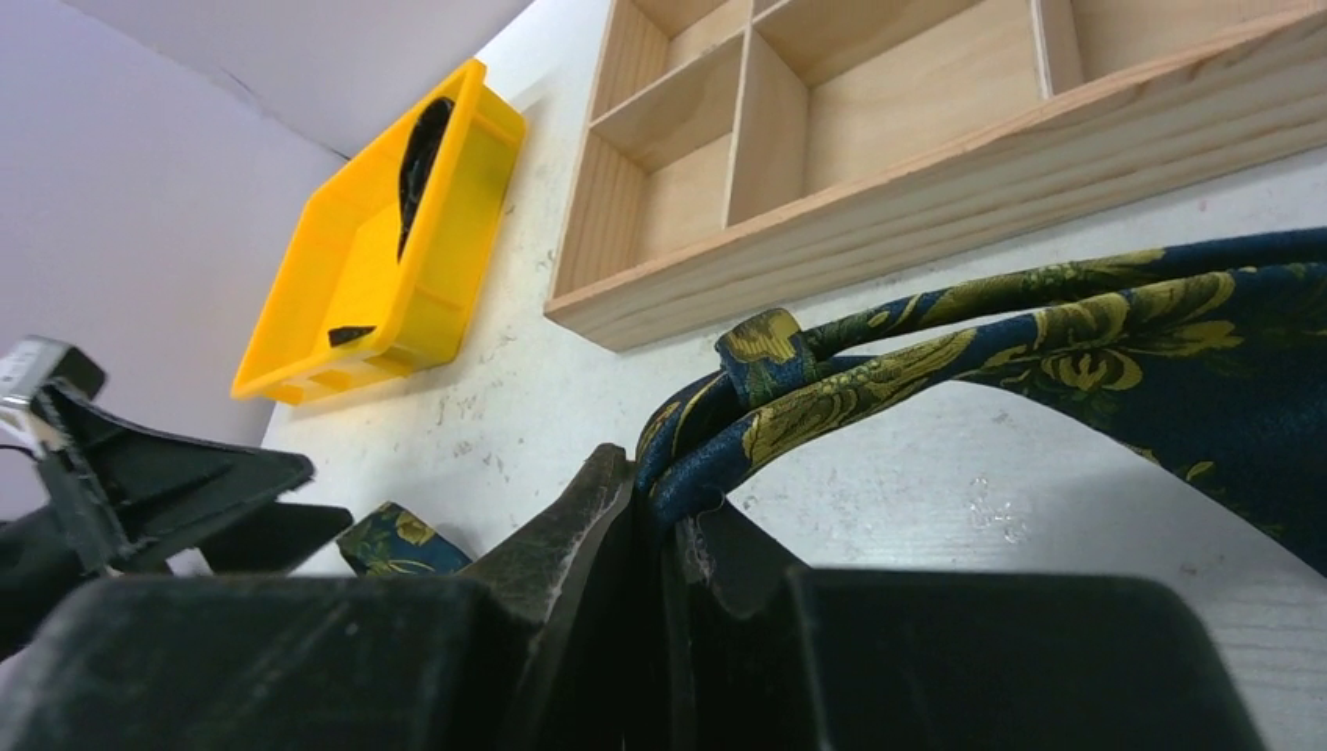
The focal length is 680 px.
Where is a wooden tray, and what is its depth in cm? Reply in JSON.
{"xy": [836, 140], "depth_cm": 29.6}
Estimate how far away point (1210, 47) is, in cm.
15.5
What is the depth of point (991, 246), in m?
0.229
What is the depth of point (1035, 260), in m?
0.217
